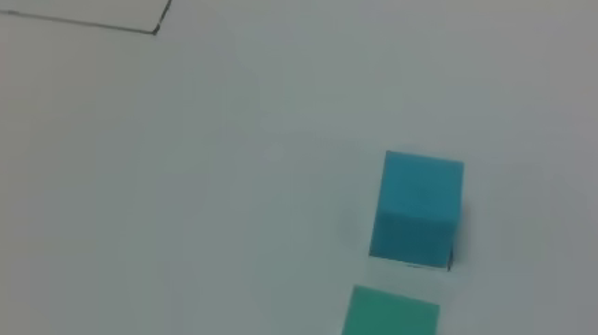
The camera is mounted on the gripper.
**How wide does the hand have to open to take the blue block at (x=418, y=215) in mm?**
38 mm

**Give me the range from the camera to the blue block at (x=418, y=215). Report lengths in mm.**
388 mm

